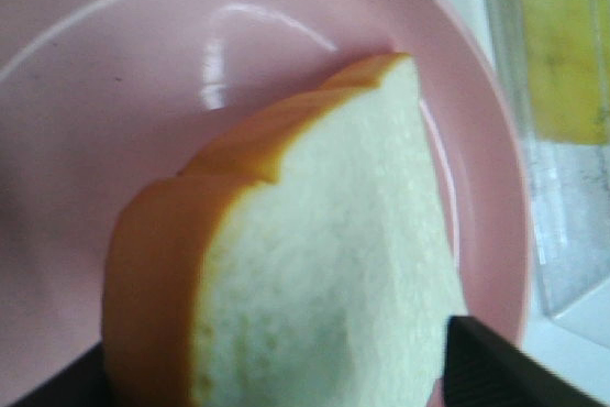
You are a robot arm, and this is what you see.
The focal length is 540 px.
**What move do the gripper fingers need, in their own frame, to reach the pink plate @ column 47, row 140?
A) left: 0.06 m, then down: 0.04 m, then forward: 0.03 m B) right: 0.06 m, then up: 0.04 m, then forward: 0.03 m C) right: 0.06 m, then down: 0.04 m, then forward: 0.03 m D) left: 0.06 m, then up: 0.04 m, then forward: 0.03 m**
D) left: 0.06 m, then up: 0.04 m, then forward: 0.03 m

